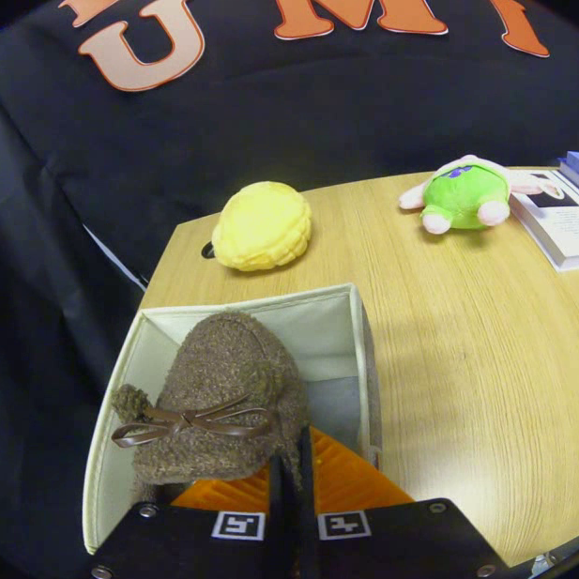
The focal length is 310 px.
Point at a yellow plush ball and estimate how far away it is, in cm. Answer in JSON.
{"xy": [261, 233], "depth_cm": 41.2}
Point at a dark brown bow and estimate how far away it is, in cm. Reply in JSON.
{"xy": [206, 418], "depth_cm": 12.3}
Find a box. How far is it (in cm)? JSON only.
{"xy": [315, 319], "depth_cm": 22.0}
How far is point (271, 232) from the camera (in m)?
0.412
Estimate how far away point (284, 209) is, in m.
0.422
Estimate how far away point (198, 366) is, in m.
0.154
